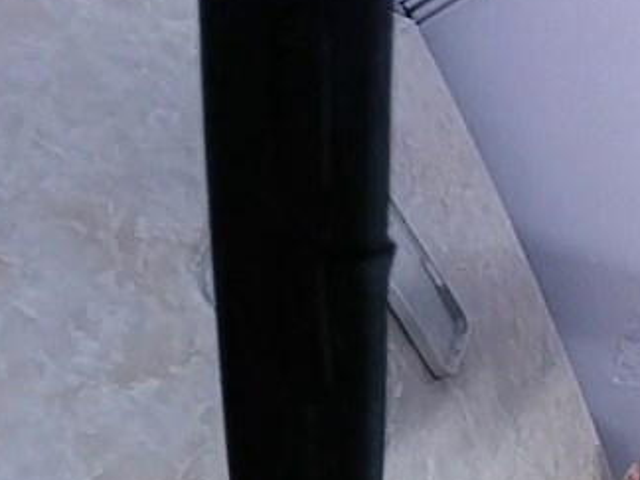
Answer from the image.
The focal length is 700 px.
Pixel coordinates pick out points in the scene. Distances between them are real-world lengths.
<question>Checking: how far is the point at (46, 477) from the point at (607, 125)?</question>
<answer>74.5 cm</answer>
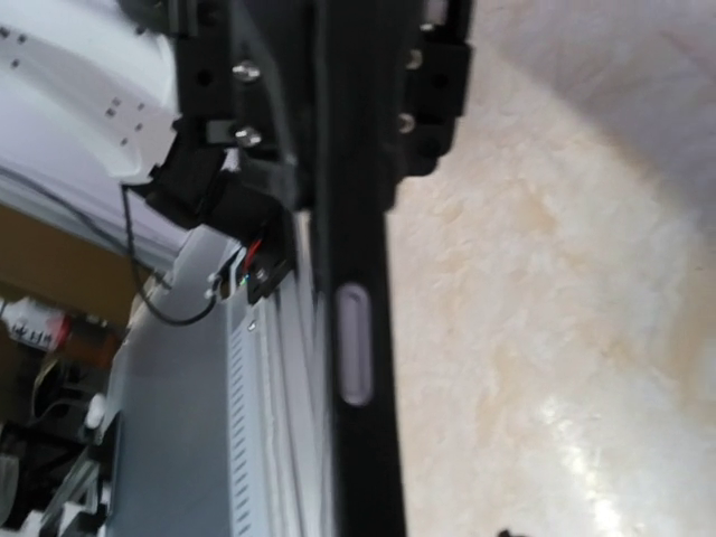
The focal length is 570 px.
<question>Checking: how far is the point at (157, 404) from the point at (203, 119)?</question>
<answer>55.1 cm</answer>
